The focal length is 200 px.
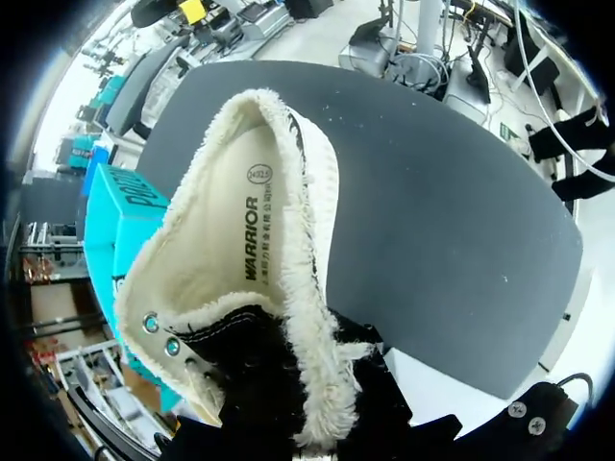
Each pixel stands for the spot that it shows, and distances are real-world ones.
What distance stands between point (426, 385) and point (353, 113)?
0.415m

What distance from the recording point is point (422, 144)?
0.238 m

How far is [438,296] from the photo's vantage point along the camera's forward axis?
23.0 centimetres

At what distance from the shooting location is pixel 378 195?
0.256m

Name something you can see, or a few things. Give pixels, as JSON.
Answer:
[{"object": "shoe", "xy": [260, 279]}]

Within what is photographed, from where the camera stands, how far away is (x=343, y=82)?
10.62 inches

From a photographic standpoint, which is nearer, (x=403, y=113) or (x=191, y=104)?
(x=403, y=113)

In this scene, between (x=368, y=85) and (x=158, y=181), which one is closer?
(x=368, y=85)

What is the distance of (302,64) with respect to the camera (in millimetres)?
292

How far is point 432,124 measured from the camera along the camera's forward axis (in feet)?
0.763

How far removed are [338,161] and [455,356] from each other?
1.139 feet

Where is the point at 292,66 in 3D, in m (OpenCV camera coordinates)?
(-0.042, -0.338, 0.298)

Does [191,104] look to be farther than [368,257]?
Yes

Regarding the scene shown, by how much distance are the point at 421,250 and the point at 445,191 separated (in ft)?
0.290

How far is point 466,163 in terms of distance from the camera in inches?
8.65

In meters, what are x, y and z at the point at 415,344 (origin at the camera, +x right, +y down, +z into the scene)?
(0.145, 0.154, 0.235)

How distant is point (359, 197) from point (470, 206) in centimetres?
16.3

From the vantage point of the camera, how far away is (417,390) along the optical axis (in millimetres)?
192
